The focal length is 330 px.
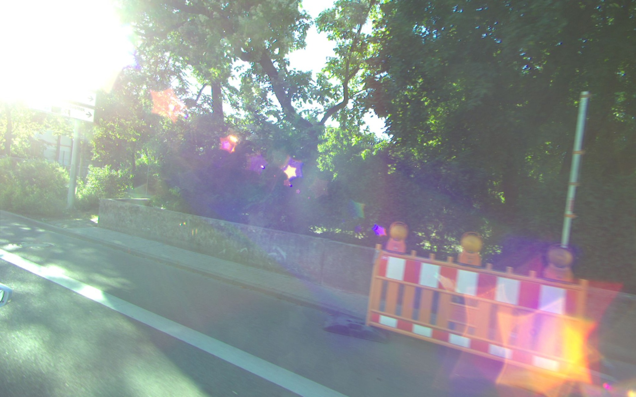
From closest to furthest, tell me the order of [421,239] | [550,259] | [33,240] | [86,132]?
[550,259] → [421,239] → [33,240] → [86,132]

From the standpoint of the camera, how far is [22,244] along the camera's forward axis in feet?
21.8

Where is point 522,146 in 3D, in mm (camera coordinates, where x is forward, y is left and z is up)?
(7140, -4434, 1288)

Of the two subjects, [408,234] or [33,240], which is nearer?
[408,234]

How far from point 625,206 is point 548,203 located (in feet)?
3.30

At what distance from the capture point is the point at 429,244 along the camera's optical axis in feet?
21.9

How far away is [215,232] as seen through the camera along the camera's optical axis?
7092 millimetres

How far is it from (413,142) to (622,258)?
3951 mm

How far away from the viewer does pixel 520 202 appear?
23.1 feet

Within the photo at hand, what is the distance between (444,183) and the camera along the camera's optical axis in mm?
6342

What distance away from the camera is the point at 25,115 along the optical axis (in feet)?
59.6

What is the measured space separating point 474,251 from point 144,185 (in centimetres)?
3051

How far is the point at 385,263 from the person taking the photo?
13.2ft

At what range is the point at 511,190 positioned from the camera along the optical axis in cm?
772

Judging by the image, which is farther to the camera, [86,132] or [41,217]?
[86,132]

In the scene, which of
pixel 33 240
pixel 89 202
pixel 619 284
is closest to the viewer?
pixel 619 284

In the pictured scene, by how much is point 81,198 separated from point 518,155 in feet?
49.2

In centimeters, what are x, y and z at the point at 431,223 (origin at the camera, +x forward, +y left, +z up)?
(636, -218, -30)

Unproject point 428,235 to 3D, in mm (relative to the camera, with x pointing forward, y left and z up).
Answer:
(6651, -2219, -540)

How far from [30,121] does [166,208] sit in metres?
12.6

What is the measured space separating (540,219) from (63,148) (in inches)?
3240

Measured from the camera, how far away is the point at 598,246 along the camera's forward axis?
16.4ft
